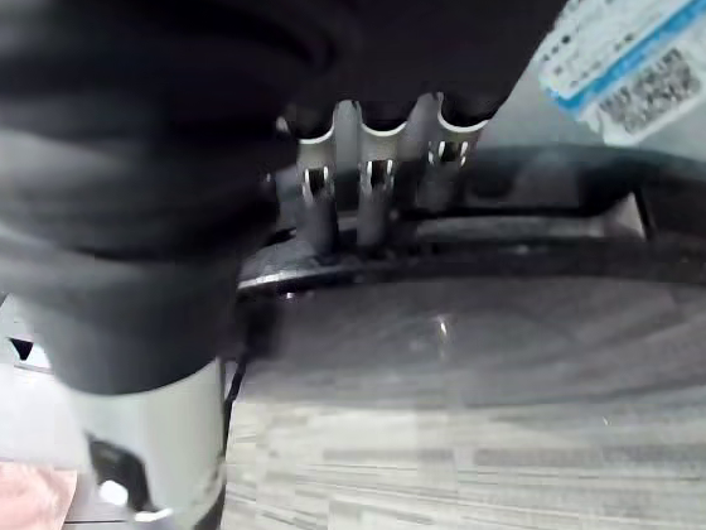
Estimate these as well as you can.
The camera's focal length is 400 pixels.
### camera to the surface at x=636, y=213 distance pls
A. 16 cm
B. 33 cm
A. 16 cm

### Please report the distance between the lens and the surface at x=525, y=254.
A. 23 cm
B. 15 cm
B. 15 cm

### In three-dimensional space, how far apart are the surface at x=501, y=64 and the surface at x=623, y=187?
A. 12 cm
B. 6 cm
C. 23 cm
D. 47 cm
A. 12 cm

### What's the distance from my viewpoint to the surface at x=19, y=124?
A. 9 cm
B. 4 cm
B. 4 cm

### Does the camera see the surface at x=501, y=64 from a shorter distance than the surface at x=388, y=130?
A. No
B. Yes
B. Yes

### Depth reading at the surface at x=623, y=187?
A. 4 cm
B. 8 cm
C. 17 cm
C. 17 cm

